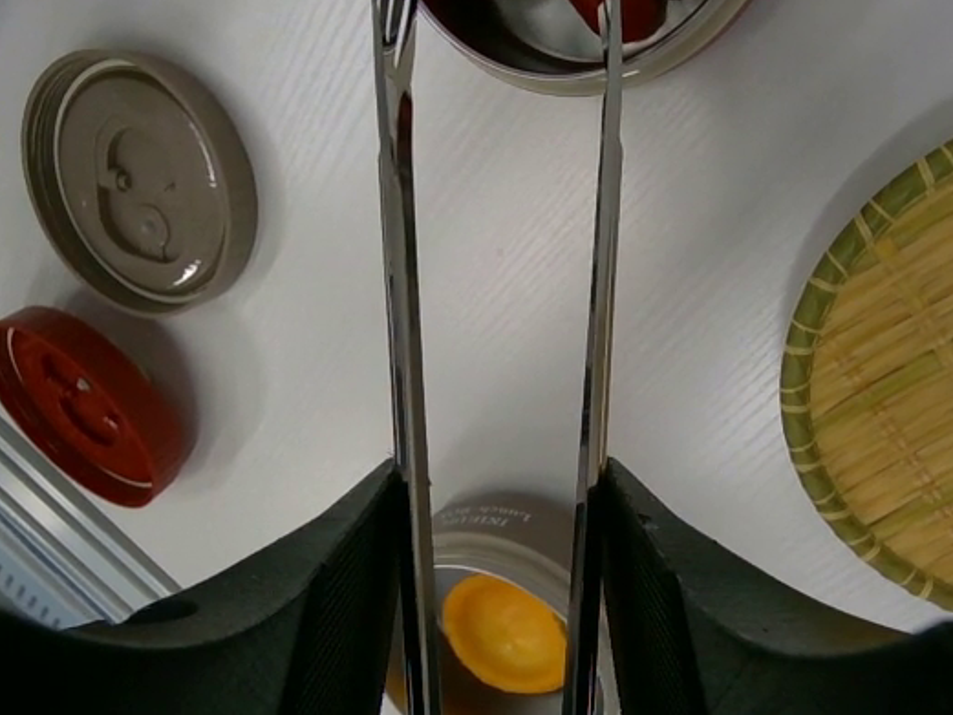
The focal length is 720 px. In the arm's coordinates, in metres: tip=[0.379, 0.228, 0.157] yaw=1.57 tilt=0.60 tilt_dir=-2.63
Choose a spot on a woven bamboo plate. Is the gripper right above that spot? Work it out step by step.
Woven bamboo plate: at (942, 364)
Going straight down, the gripper lands at: (619, 302)
Gap right in the picture ≈ 0.109 m
Gap up in the picture ≈ -0.007 m
Picture right, in the arm's axes = (cos(yaw), sin(yaw)) = (cos(1.57), sin(1.57)) = (0.001, 1.000)
Picture up, in the arm's axes = (-sin(yaw), cos(yaw)) = (-1.000, 0.001)
Move = gap right * picture right + gap up * picture up = 0.109 * (0.001, 1.000) + (-0.007) * (-1.000, 0.001) = (0.007, 0.109) m
Goal = tip + move = (0.379, 0.228) + (0.007, 0.109) = (0.386, 0.337) m
Distance to move = sqrt(0.007^2 + 0.109^2) = 0.109 m
Lined up (within 0.02 m)? 0.109 >= 0.02, so no
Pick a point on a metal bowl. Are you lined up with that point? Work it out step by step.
Metal bowl: at (527, 35)
Going straight down, the gripper lands at: (619, 302)
Gap right in the picture ≈ -0.035 m
Gap up in the picture ≈ 0.092 m
Picture right, in the arm's axes = (cos(yaw), sin(yaw)) = (cos(1.57), sin(1.57)) = (0.001, 1.000)
Picture up, in the arm's axes = (-sin(yaw), cos(yaw)) = (-1.000, 0.001)
Move = gap right * picture right + gap up * picture up = -0.035 * (0.001, 1.000) + 0.092 * (-1.000, 0.001) = (-0.092, -0.035) m
Goal = tip + move = (0.379, 0.228) + (-0.092, -0.035) = (0.287, 0.193) m
Distance to move = sqrt((-0.092)^2 + (-0.035)^2) = 0.098 m
Lined up (within 0.02 m)? 0.098 >= 0.02, so no
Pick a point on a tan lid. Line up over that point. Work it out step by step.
Tan lid: at (138, 167)
Going straight down, the gripper lands at: (619, 302)
Gap right in the picture ≈ -0.222 m
Gap up in the picture ≈ 0.042 m
Picture right, in the arm's axes = (cos(yaw), sin(yaw)) = (cos(1.57), sin(1.57)) = (0.001, 1.000)
Picture up, in the arm's axes = (-sin(yaw), cos(yaw)) = (-1.000, 0.001)
Move = gap right * picture right + gap up * picture up = -0.222 * (0.001, 1.000) + 0.042 * (-1.000, 0.001) = (-0.042, -0.222) m
Goal = tip + move = (0.379, 0.228) + (-0.042, -0.222) = (0.337, 0.006) m
Distance to move = sqrt((-0.042)^2 + (-0.222)^2) = 0.226 m
Lined up before the move (within 0.02 m)? 0.226 >= 0.02, so no
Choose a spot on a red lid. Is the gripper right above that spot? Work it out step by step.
Red lid: at (68, 386)
Going straight down, the gripper lands at: (619, 302)
Gap right in the picture ≈ -0.283 m
Gap up in the picture ≈ -0.070 m
Picture right, in the arm's axes = (cos(yaw), sin(yaw)) = (cos(1.57), sin(1.57)) = (0.001, 1.000)
Picture up, in the arm's axes = (-sin(yaw), cos(yaw)) = (-1.000, 0.001)
Move = gap right * picture right + gap up * picture up = -0.283 * (0.001, 1.000) + (-0.070) * (-1.000, 0.001) = (0.070, -0.283) m
Goal = tip + move = (0.379, 0.228) + (0.070, -0.283) = (0.449, -0.055) m
Distance to move = sqrt(0.070^2 + (-0.283)^2) = 0.292 m
Lined up (within 0.02 m)? 0.292 >= 0.02, so no
